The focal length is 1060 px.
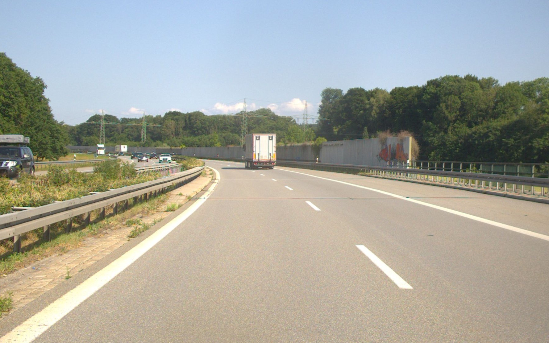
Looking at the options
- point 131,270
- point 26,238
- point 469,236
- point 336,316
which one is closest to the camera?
point 336,316

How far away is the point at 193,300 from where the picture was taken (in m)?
11.2

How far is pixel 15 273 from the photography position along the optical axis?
13398 millimetres

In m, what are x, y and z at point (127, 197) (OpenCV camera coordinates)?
(-3.17, 0.55, 22.83)

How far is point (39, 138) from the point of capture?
50.4 m

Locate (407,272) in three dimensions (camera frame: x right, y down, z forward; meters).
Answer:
(1.75, 1.32, 13.86)

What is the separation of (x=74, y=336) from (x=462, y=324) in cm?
344

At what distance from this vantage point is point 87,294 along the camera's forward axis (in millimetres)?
11671

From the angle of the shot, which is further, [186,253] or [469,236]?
[469,236]

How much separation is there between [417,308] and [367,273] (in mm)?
3243

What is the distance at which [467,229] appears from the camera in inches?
867

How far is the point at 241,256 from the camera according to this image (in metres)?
16.0

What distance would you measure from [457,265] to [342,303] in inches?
175

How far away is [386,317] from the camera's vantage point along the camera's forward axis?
32.8 feet

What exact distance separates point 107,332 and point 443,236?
11745 millimetres

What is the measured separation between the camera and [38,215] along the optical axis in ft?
46.0

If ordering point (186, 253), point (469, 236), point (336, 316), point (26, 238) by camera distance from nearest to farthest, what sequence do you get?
point (336, 316), point (26, 238), point (186, 253), point (469, 236)

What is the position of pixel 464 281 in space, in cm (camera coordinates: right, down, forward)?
(232, 134, 1291)

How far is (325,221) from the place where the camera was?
80.4 feet

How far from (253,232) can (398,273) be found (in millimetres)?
7388

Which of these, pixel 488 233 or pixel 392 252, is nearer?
pixel 392 252

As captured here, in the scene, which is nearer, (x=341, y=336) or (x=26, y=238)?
(x=341, y=336)

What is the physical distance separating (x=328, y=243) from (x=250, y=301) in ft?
24.5
